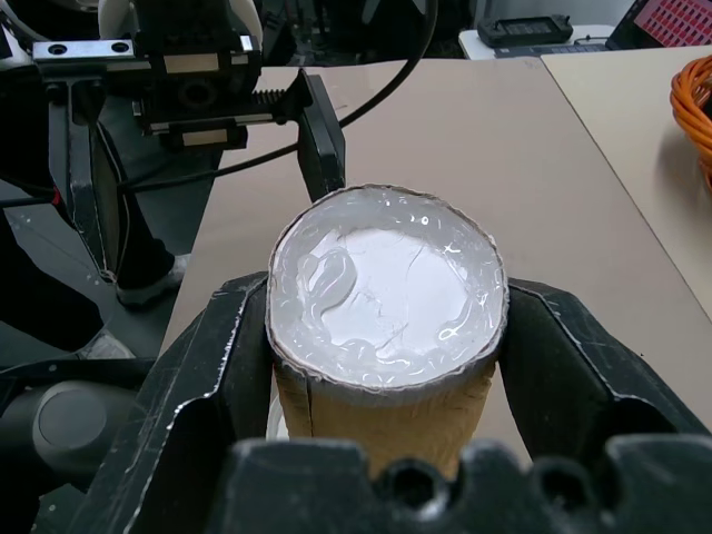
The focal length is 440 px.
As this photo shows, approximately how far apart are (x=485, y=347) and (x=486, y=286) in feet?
0.052

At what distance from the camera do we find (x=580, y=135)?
475 millimetres

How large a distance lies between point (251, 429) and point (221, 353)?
0.018 meters

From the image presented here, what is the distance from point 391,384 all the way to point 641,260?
0.357m

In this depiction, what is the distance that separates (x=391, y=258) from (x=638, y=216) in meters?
0.381

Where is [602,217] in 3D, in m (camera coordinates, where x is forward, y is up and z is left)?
(0.390, 0.043, -0.224)

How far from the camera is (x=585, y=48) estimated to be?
998 millimetres

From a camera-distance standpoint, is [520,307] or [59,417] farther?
[59,417]

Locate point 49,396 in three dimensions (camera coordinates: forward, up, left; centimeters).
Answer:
(38.8, -11.8, 27.1)

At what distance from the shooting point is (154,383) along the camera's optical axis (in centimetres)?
6.2

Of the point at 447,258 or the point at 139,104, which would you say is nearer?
the point at 447,258

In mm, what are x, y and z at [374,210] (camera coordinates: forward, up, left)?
(108, 13, -6)

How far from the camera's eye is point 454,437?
0.099 m

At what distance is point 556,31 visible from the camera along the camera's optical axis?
3.295ft

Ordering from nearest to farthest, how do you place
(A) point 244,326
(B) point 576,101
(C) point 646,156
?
(A) point 244,326
(C) point 646,156
(B) point 576,101

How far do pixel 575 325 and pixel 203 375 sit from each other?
0.060 metres

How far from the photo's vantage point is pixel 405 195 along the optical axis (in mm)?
109

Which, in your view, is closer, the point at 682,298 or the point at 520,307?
the point at 520,307

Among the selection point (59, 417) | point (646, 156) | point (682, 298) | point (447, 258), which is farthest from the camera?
point (646, 156)

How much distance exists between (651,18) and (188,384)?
1125 millimetres

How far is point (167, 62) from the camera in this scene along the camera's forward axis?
0.161m

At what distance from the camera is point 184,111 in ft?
0.608

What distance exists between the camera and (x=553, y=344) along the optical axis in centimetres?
7.5
